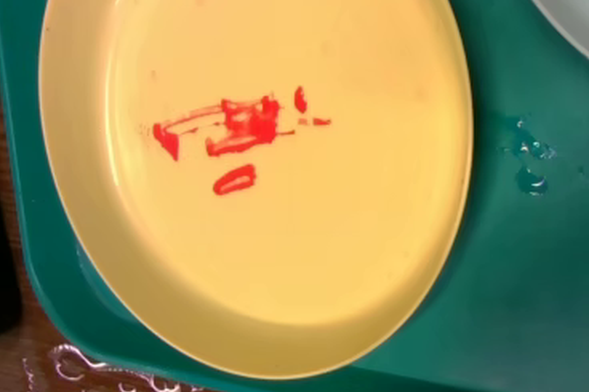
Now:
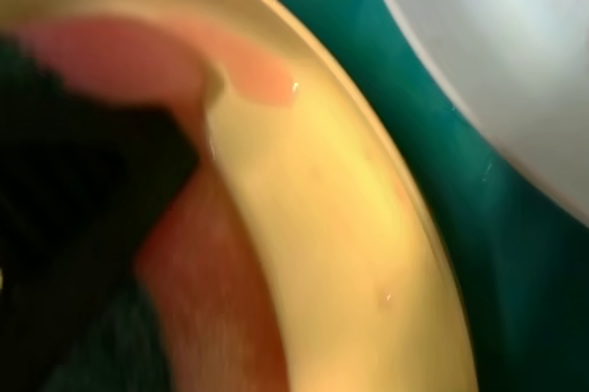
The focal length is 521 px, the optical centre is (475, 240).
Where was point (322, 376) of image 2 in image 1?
[367, 94]
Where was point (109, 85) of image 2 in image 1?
out of view
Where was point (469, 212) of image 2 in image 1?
[479, 14]
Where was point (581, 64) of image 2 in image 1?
out of view
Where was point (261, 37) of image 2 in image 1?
out of view
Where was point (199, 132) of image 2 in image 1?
out of view
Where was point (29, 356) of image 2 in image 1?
on the gripper
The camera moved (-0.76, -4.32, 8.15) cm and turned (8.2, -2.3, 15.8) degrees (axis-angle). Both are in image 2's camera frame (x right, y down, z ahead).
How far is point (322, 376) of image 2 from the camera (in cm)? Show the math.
In image 1: (367, 94)
Lens distortion: small
Without the rotation = (367, 94) rotated by (-8.2, 2.3, -15.8) degrees = (366, 202)
Parallax in y = 202 - 376 = -174 px
Pixels from centre = 202 - 240 = -38 px
Depth = (focal length · move down - pixels from centre · move ahead) / parallax = (521 · (-4.32) - (-38) · 8.15) / (-174) = (-2250.72 - (-309.7)) / (-174) = -1941.02 / (-174) = 11.2 cm
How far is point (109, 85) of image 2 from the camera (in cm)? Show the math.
In image 1: out of view, so can't triangulate
Depth ≈ 10.6 cm
